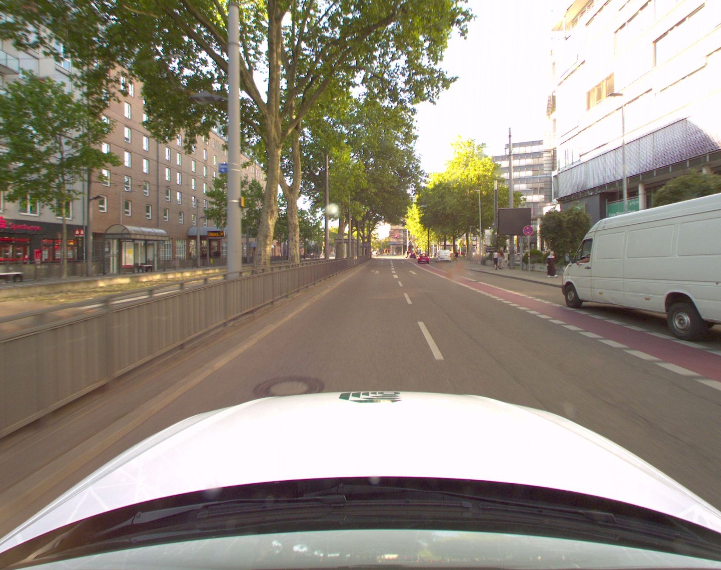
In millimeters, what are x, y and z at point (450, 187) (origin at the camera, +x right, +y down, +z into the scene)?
(14727, -15793, 59740)

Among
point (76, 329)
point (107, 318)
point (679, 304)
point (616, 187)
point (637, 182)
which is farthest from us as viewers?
point (616, 187)

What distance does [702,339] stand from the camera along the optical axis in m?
6.42

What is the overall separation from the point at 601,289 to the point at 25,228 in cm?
3789

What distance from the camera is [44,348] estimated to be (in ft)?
10.4

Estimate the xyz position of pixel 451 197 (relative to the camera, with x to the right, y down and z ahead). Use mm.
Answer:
(14723, -14083, 59230)

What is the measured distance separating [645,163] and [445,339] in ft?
94.0

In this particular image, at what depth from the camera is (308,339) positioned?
23.4 feet

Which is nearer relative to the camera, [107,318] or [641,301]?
[107,318]

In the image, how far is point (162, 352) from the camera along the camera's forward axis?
4.79 meters

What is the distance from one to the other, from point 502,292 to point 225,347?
40.3 ft

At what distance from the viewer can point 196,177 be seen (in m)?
57.8

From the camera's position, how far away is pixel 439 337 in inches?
279

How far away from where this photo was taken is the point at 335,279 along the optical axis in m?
20.1

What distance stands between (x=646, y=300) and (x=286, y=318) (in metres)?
7.73

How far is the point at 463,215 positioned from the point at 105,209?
4700cm

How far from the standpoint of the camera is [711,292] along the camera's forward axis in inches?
242

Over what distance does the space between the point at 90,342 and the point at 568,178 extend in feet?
138

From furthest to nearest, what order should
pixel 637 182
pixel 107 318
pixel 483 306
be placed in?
pixel 637 182 → pixel 483 306 → pixel 107 318

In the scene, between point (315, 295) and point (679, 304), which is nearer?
point (679, 304)

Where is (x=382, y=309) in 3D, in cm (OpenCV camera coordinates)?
(62, 65, 1056)

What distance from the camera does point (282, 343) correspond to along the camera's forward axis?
6.84m

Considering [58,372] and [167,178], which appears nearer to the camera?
[58,372]
